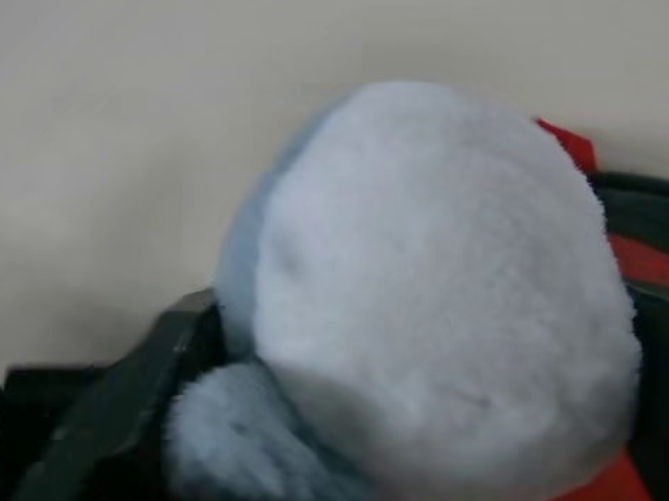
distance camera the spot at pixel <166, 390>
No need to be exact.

I'd say 7 centimeters.

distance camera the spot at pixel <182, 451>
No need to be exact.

I'd say 6 centimeters.

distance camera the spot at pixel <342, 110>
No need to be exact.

I'd say 8 centimeters.

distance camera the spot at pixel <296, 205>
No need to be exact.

I'd say 8 centimeters.

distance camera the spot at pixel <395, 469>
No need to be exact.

I'd say 7 centimeters.

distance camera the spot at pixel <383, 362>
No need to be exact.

I'd say 7 centimeters.

